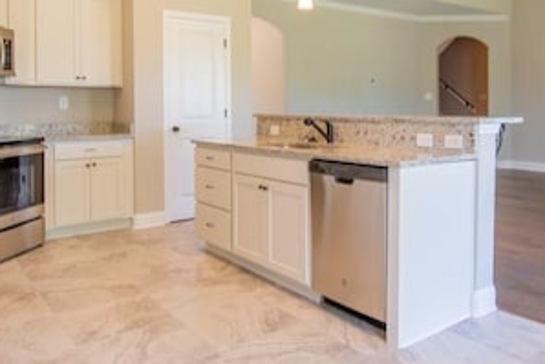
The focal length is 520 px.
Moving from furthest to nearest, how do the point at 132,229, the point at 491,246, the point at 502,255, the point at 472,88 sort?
the point at 472,88 > the point at 132,229 > the point at 502,255 > the point at 491,246

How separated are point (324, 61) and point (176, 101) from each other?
12.0ft

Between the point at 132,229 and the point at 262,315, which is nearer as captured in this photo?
the point at 262,315

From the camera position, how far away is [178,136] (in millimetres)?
5046

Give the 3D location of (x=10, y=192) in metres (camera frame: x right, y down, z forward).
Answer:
(-1.89, 0.04, 4.16)

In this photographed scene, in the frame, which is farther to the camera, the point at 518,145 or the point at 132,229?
the point at 518,145

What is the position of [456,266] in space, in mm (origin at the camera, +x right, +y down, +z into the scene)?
(985, 439, 2742)

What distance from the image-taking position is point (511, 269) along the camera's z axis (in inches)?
140

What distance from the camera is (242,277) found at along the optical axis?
3614mm

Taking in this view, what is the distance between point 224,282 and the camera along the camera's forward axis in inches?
139

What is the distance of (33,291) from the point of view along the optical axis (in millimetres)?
3510

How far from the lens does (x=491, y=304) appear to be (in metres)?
2.90

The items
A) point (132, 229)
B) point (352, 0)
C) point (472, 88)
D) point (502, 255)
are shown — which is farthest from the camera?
point (472, 88)

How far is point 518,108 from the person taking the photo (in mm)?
8156

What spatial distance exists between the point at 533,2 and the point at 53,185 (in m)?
7.32

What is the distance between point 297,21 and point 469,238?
5598 mm

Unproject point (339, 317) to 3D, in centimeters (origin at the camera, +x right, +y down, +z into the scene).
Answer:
(38, 72, 292)

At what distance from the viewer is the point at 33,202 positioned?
4367 millimetres

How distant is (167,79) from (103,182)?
106 cm

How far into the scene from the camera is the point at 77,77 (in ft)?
15.8

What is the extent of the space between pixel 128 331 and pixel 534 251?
296cm

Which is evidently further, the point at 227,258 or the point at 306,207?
the point at 227,258

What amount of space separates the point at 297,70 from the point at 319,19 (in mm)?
900
